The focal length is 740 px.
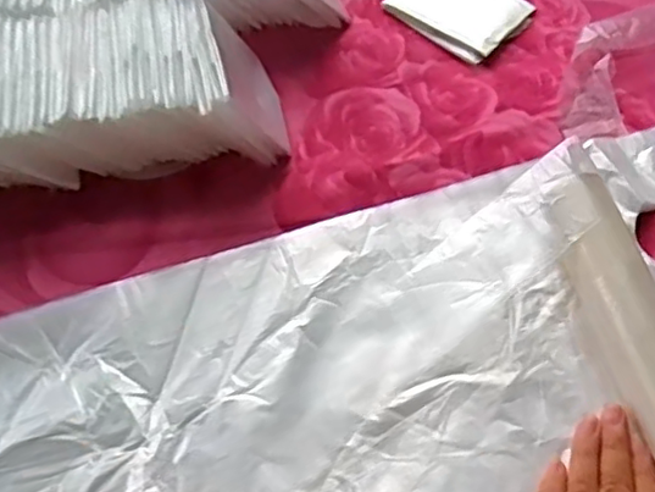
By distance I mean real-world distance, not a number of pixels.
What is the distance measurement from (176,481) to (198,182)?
0.574ft

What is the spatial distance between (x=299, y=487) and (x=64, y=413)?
0.416 feet

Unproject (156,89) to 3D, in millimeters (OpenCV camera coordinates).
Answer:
(-87, -84, 435)

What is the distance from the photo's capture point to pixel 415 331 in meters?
0.40

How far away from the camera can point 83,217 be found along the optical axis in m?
0.47

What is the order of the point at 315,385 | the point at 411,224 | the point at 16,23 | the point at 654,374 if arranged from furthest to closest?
the point at 16,23 → the point at 411,224 → the point at 315,385 → the point at 654,374

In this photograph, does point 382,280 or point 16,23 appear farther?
point 16,23

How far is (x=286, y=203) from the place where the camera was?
450 millimetres

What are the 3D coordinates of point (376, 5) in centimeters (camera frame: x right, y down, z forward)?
(3.7, -16.5, 52.0)

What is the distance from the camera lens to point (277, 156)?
0.47 meters

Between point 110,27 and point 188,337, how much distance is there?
0.19 m

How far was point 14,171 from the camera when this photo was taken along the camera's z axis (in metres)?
0.46

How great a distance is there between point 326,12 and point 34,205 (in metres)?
0.21

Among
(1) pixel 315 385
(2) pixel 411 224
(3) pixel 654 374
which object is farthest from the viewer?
(2) pixel 411 224

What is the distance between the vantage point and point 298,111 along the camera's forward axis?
48.1 cm

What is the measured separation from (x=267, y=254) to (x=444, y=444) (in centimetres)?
14.6

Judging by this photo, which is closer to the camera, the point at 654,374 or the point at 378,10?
the point at 654,374

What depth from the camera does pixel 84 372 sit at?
0.42 m

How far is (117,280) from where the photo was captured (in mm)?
446

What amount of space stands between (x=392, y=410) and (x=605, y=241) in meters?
0.14

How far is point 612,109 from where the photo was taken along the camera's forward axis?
0.45 m

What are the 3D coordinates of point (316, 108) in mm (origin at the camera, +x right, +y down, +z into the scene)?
(-3, -86, 481)
